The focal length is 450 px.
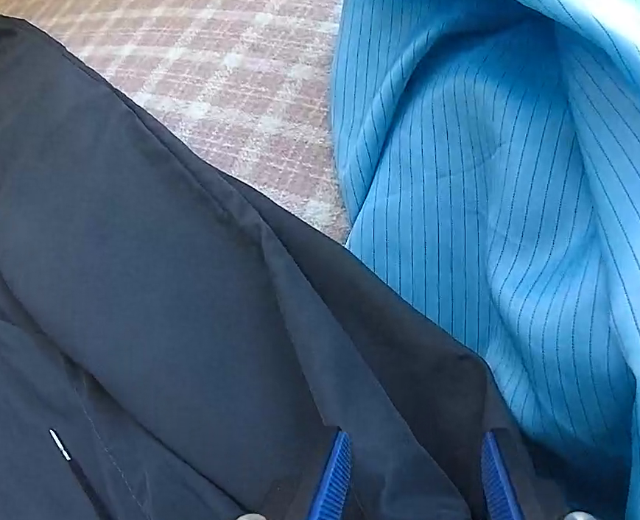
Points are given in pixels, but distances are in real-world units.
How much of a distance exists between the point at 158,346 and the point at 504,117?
164 millimetres

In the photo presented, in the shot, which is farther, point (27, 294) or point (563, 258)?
point (27, 294)

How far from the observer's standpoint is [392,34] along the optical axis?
0.200m

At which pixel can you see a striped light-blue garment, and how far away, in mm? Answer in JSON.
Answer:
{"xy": [634, 163], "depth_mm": 89}

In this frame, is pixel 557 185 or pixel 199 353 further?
pixel 199 353

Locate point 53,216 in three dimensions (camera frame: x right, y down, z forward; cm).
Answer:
(-15.6, -3.0, 23.0)

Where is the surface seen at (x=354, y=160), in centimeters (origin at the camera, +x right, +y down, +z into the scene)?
(1.4, -4.3, 19.1)

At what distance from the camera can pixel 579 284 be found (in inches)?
4.12

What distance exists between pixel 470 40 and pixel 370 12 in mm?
66

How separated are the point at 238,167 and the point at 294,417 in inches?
5.09

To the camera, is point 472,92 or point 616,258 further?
point 472,92

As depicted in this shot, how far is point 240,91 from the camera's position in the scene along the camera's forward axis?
0.819 ft

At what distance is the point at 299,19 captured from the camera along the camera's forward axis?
265 mm

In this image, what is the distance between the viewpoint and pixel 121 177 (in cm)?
23.0

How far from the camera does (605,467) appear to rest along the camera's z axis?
0.103 metres

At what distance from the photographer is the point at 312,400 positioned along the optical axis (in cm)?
16.6

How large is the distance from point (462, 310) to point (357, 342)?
0.041 meters

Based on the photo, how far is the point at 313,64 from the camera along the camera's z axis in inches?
9.74

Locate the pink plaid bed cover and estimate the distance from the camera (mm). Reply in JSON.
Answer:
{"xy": [207, 23], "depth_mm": 280}
